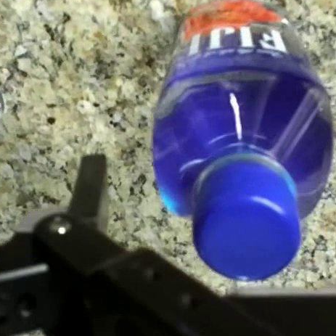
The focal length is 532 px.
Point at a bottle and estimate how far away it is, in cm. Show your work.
Pixel: (246, 128)
Edge pixels: (154, 109), (330, 168)
Size in pixels = sqrt((330 - 154)^2 + (168 - 109)^2) = 186 px
Real size: about 6.4 cm
Depth = focal length * real size / size in pixels = 532 * 6.4 / 186 = 18.3 cm
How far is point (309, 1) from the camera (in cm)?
29.1
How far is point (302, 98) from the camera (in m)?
0.175
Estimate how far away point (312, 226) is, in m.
0.348
